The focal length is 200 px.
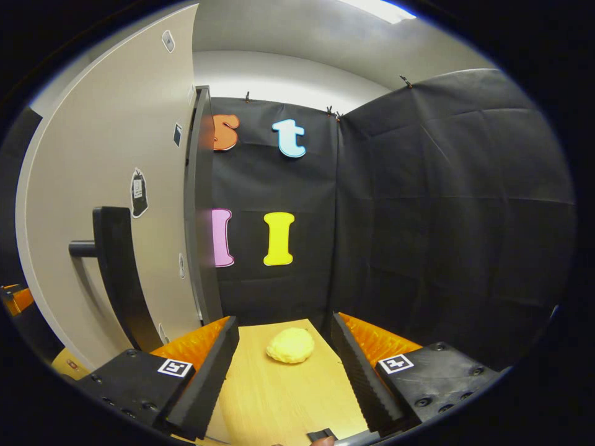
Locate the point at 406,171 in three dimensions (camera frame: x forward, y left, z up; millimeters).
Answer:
(674, -431, 227)

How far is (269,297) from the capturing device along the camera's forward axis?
100.3 centimetres

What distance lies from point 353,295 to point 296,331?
0.43 m

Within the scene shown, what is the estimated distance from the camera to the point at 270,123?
961 mm

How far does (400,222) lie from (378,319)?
49.0cm

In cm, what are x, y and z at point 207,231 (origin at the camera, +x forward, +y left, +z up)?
(48.4, 23.6, -2.6)

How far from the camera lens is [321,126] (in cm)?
109.0

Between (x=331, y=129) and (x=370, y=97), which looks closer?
(x=331, y=129)

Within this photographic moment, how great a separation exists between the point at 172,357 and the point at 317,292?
1.12 m

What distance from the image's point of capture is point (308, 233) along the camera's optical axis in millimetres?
1064

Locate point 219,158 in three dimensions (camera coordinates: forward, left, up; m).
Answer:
(0.864, 0.373, 0.359)

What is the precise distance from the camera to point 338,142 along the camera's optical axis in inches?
43.77

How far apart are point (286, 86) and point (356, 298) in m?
1.51

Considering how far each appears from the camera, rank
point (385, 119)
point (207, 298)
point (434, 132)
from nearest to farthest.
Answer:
point (207, 298) → point (434, 132) → point (385, 119)

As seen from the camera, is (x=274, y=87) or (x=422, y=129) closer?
(x=422, y=129)

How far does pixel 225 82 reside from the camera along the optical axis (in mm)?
877

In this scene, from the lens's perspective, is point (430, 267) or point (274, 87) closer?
point (430, 267)

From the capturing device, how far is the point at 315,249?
3.552 feet

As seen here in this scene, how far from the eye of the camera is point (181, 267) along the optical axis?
293 mm

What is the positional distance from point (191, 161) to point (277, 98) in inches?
39.62

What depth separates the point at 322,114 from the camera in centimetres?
110.2

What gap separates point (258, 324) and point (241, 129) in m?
1.21

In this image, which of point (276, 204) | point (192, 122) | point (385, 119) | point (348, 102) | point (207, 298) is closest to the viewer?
point (192, 122)
